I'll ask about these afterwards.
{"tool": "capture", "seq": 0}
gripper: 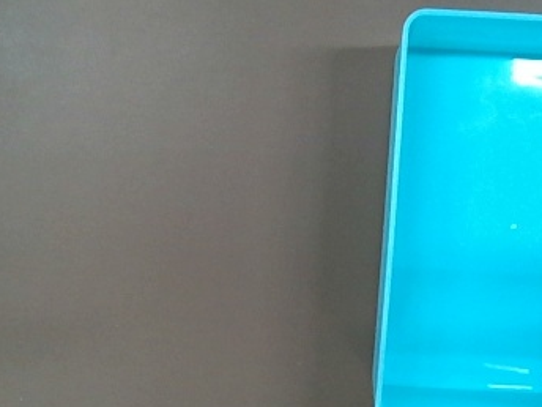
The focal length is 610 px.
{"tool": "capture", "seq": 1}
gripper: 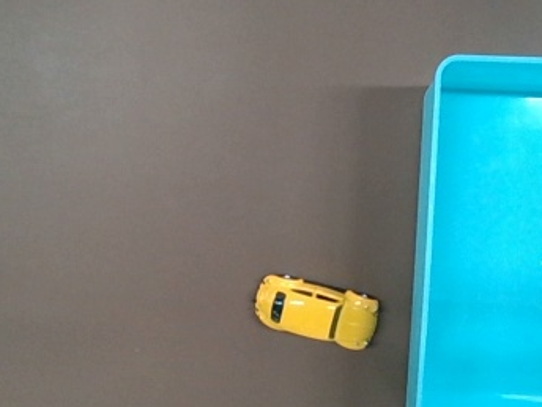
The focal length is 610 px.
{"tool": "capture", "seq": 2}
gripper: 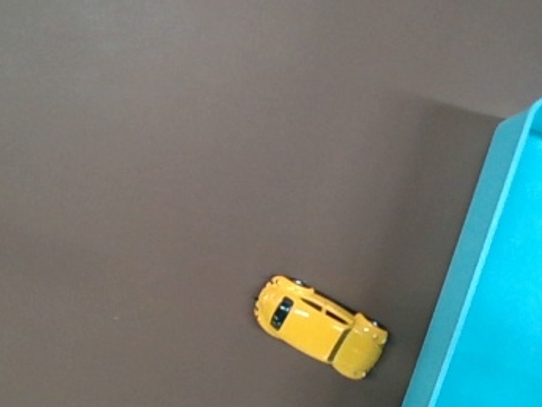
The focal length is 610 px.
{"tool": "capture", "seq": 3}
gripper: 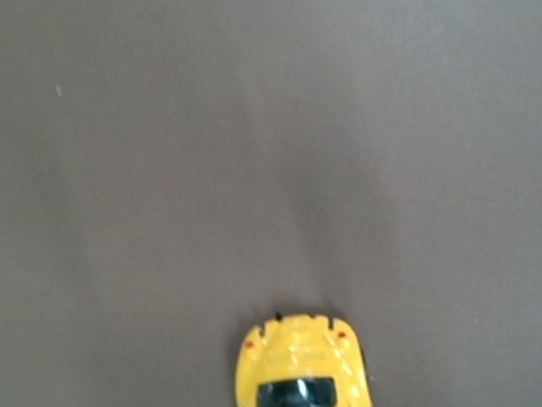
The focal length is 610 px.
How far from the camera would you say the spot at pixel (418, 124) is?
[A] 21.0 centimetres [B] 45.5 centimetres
A

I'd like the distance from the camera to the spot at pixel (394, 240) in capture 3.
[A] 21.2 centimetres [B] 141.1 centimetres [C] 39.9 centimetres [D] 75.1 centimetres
A

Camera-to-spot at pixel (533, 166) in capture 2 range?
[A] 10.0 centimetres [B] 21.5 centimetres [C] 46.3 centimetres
C

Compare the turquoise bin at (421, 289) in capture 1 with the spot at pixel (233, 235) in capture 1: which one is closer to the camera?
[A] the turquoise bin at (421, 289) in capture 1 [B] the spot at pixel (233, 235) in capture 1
A

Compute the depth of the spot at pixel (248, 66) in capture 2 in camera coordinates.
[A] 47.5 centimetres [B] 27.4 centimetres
A

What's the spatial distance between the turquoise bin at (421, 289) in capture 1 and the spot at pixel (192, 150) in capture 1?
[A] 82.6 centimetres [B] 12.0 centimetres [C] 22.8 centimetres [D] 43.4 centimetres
C

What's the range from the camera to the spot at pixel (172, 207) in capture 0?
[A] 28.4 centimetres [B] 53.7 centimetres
B

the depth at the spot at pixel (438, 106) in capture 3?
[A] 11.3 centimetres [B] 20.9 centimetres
B

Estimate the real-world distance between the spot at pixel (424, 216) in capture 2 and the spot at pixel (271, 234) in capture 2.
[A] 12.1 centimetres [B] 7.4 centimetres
A

